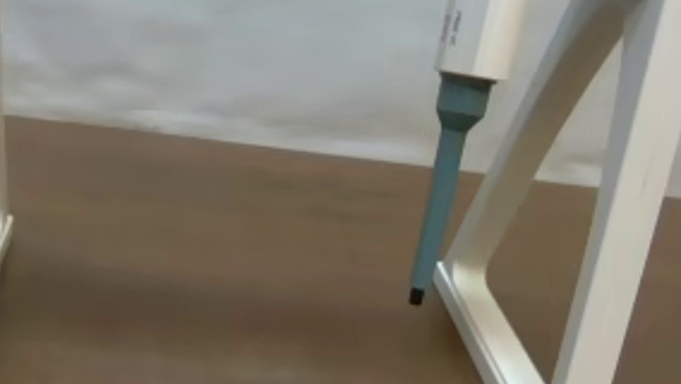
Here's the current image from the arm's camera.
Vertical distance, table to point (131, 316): 0.000 metres.
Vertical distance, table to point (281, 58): 0.070 metres.
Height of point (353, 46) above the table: 0.087 metres.
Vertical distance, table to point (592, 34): 0.179 metres.
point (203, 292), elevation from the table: 0.000 metres.
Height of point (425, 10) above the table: 0.121 metres.
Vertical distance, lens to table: 0.253 metres.
